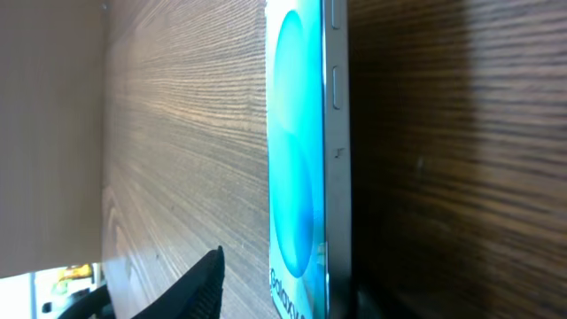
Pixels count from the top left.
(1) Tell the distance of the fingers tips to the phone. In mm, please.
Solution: It's 75mm.
